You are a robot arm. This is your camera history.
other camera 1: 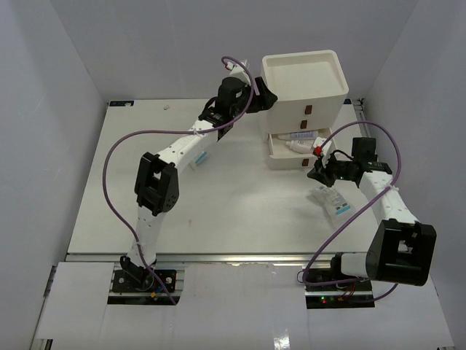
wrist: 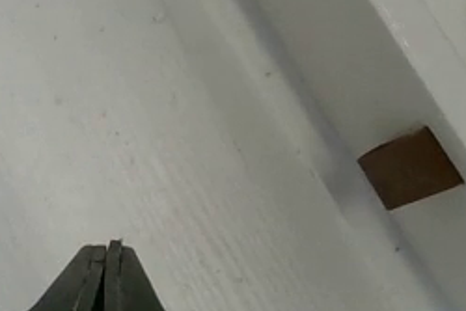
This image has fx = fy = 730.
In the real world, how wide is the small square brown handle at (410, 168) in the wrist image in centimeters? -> Width-wise, the small square brown handle at (410, 168) in the wrist image comes in at 2.0 centimetres.
